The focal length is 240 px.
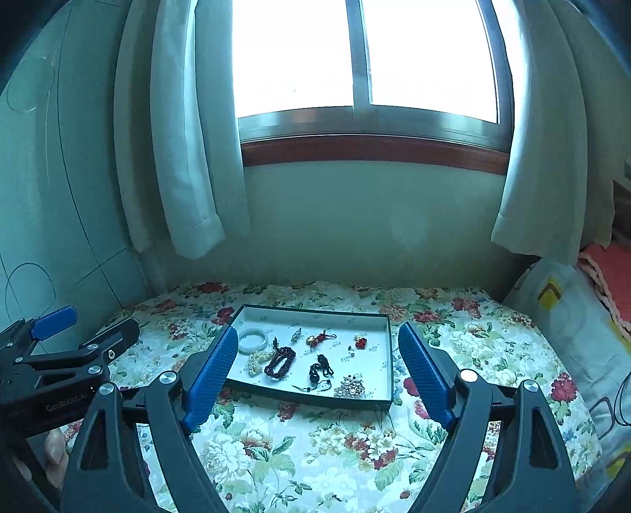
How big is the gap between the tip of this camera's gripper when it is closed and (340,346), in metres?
0.36

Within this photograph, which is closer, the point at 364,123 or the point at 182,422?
the point at 182,422

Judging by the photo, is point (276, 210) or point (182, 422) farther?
point (276, 210)

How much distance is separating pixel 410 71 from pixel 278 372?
91.1 cm

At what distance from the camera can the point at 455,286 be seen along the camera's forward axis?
2.355 ft

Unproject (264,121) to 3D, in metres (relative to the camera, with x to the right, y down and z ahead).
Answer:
(-0.181, -0.482, 0.701)

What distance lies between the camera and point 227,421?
0.31 meters

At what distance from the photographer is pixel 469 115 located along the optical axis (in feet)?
1.93

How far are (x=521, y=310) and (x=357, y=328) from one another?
1.817 feet

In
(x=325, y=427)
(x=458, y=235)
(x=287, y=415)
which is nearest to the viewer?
(x=325, y=427)

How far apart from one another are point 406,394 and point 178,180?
62.9cm

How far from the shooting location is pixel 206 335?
0.50m

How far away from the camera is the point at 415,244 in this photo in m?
0.68

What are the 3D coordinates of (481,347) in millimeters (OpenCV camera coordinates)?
(343, 175, 404)

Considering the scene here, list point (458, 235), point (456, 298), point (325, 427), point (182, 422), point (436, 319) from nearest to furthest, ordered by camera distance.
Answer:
point (182, 422), point (325, 427), point (436, 319), point (456, 298), point (458, 235)

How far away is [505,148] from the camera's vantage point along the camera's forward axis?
1.886 feet

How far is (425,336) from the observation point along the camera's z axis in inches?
18.22

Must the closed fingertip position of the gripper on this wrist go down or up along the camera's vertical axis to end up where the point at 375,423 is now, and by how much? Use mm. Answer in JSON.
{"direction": "down", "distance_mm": 204}

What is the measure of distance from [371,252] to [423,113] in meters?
0.48

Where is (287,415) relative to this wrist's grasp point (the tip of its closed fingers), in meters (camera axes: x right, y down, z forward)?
(-0.050, 0.201, 0.196)

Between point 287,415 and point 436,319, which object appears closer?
point 287,415

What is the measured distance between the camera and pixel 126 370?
1.216ft

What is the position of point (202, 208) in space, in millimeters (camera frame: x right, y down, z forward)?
(-278, -133, 520)

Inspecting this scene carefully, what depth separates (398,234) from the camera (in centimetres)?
67.7

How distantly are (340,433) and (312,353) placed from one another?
7.06 inches

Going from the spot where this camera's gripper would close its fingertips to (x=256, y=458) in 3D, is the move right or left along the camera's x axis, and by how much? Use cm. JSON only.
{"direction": "left", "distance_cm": 8.9}

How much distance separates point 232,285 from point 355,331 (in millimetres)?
434
